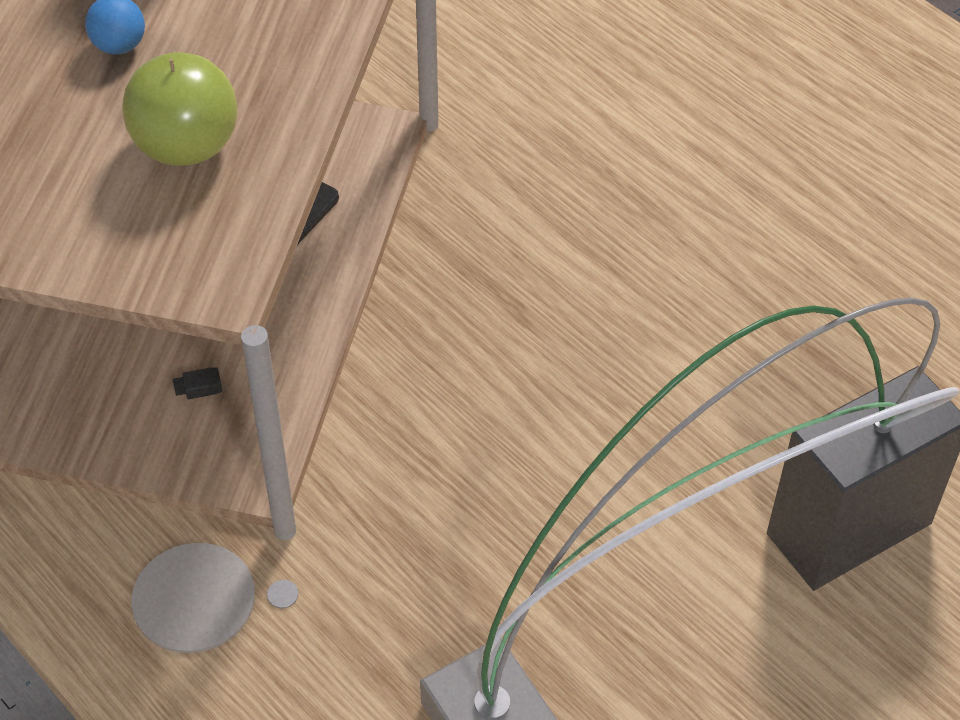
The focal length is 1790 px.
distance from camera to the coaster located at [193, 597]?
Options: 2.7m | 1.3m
1.3m
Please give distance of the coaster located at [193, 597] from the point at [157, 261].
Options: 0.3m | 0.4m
0.3m
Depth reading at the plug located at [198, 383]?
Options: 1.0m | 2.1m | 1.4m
1.4m
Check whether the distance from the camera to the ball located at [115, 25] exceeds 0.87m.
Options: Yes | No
Yes
